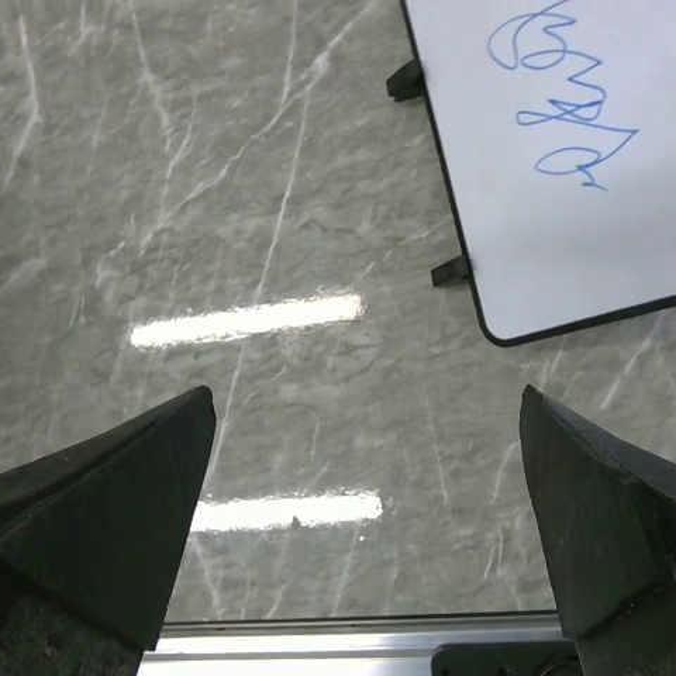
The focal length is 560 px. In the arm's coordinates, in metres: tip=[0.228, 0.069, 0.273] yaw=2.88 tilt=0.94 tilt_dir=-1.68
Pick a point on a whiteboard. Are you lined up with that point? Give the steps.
Whiteboard: pixel (630, 144)
Going straight down, the gripper lands at: (450, 379)
Error right in the image ≈ 0.105 m
Error up in the image ≈ 0.129 m
Image right, in the arm's axes = (cos(yaw), sin(yaw)) = (cos(2.88), sin(2.88)) = (-0.966, 0.259)
Image up, in the arm's axes = (-sin(yaw), cos(yaw)) = (-0.259, -0.966)
Move = error right · image right + error up · image up = 0.105 · (-0.966, 0.259) + 0.129 · (-0.259, -0.966) = (-0.135, -0.097) m
Goal = tip + move = (0.228, 0.069) + (-0.135, -0.097) = (0.093, -0.028) m
Length of the move = √((-0.135)² + (-0.097)²) = 0.166 m
Lined up (within 0.02 m)? 0.166 ≥ 0.02, so no
